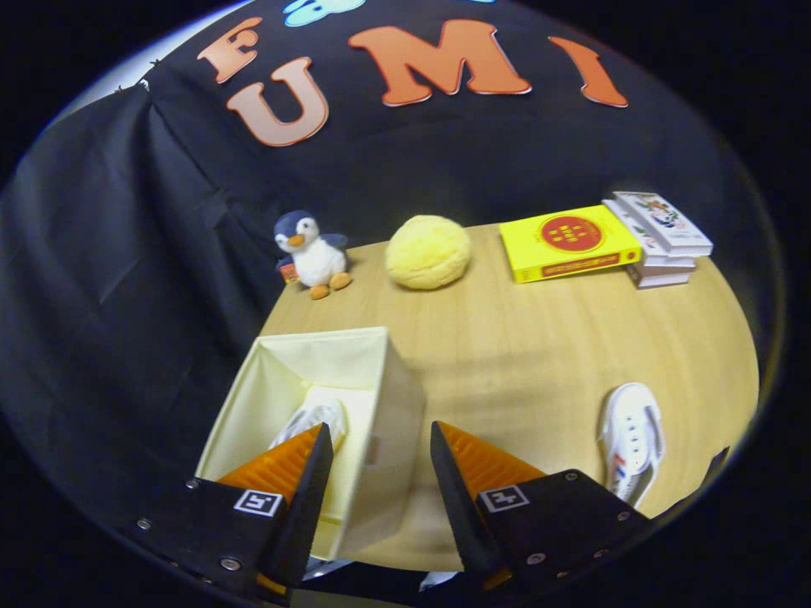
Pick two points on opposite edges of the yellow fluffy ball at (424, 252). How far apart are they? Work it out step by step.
Actual size ≈ 16.1 cm
Edges: (384, 252), (471, 252)
Size in pixels = 471 − 384 = 87 px
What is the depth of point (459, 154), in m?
0.54
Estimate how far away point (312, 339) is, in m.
0.31
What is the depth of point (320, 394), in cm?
41.7
